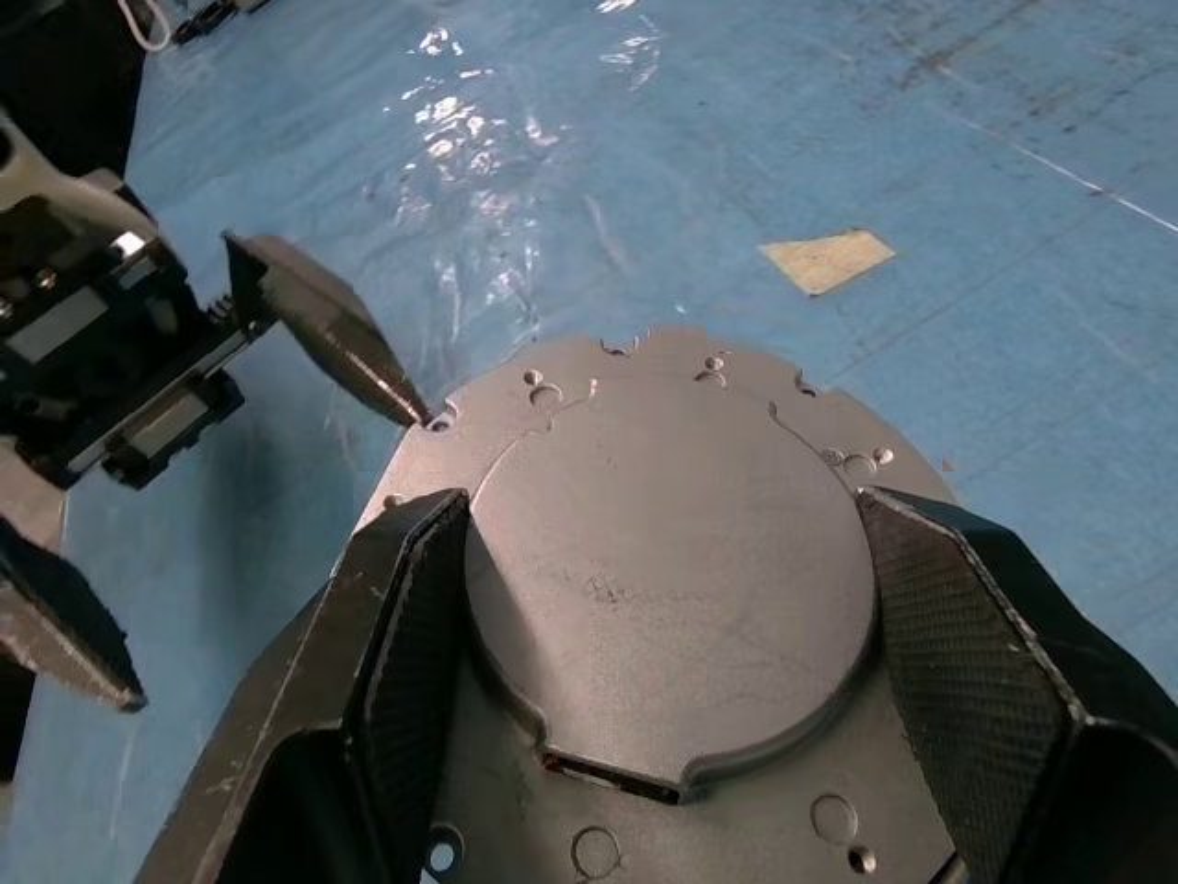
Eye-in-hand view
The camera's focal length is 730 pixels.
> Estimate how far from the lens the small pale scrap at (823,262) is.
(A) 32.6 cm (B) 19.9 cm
B
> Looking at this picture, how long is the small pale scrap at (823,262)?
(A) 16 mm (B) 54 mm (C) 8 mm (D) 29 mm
D
